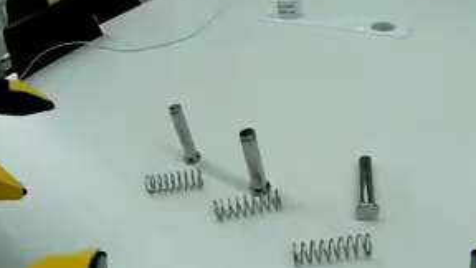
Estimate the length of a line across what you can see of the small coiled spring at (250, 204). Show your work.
Physical size ≈ 5.1 cm
Opposite edges: (214, 211), (279, 199)
Size in the image = √((279 - 214)² + (211 - 199)²) = 66 px
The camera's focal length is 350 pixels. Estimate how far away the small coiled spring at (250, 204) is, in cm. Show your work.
Depth = focal length · physical size / size in the image = 350 · 5.1 / 66 = 27.0 cm
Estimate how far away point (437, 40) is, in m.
0.47
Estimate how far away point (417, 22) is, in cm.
54.2
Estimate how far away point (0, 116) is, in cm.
44.6
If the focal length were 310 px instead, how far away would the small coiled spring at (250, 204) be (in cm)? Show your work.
Depth = focal length · physical size / size in the image = 310 · 5.1 / 66 = 24.0 cm
